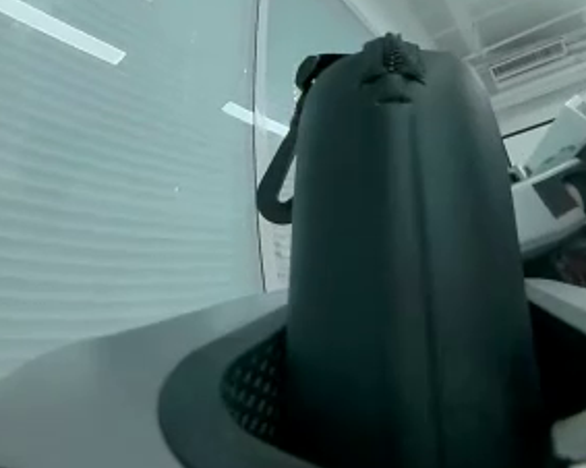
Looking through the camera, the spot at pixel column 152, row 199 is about 527 millimeters away.
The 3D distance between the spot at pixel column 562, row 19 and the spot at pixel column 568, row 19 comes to 100 millimeters.
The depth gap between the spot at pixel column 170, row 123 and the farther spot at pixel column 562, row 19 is 1407 millimeters.
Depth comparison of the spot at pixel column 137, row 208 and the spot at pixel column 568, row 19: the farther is the spot at pixel column 568, row 19.
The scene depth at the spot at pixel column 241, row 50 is 704 millimeters.
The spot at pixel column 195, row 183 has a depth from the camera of 591 millimeters.
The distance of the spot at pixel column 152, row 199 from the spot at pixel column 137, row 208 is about 28 millimeters.
